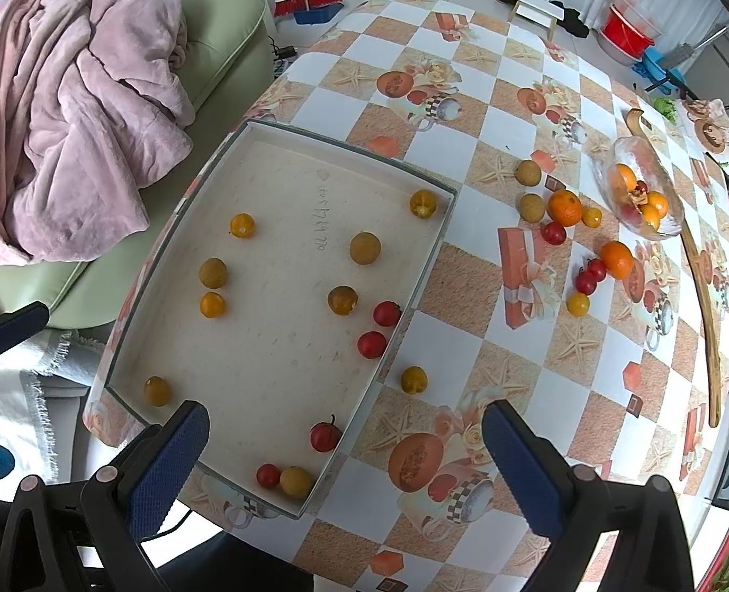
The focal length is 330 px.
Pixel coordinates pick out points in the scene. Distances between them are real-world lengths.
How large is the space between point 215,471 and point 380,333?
0.175 m

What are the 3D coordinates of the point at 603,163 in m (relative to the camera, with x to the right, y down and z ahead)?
(0.300, -0.168, 0.300)

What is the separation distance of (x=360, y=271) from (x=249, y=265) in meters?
0.096

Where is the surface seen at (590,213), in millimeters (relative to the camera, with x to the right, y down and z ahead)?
(232, -87, 268)

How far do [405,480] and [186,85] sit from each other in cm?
77.3

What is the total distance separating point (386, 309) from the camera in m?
0.250

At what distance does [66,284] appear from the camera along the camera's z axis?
0.449 m

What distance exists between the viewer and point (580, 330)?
259mm

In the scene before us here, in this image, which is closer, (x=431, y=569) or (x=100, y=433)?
(x=431, y=569)

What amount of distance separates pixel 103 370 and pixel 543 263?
0.457 metres

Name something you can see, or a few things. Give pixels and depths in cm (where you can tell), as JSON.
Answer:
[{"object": "glass bowl", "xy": [641, 196]}, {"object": "worktop", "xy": [458, 289], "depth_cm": 27.2}, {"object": "stemmed red fruit", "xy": [326, 435], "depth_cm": 22.9}]

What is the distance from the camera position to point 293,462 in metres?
0.239

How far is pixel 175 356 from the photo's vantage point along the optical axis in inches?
10.03

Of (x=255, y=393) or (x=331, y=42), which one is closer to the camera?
(x=255, y=393)

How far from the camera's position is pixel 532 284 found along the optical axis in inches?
10.64

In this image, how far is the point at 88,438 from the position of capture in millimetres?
744

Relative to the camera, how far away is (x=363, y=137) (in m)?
0.307

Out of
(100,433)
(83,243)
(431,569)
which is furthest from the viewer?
(83,243)
